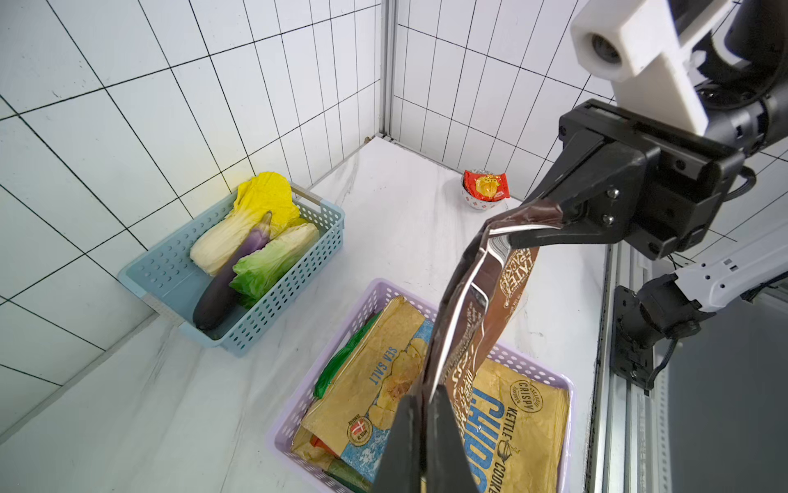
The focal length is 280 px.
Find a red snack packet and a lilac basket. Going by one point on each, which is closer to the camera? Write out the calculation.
Red snack packet: pixel (488, 187), depth ≈ 67.7 cm
Lilac basket: pixel (381, 290), depth ≈ 47.2 cm
Comparison: 47.2 < 67.7
Closer to the camera: lilac basket
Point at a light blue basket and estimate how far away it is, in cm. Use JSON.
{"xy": [162, 276], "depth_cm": 46.1}
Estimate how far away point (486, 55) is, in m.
0.62
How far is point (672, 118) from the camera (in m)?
0.15
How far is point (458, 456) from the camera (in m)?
0.06
